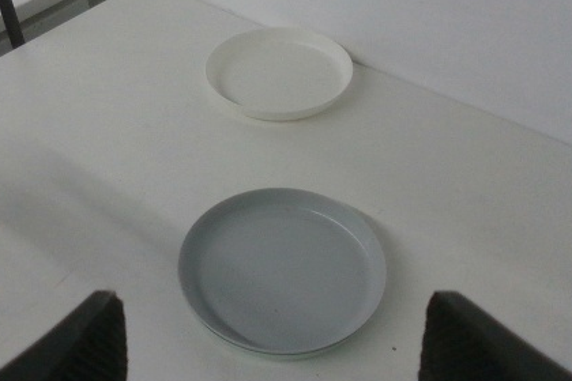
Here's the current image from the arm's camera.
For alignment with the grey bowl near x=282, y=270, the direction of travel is right.
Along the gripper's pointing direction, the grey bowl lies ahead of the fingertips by 39.5 cm.
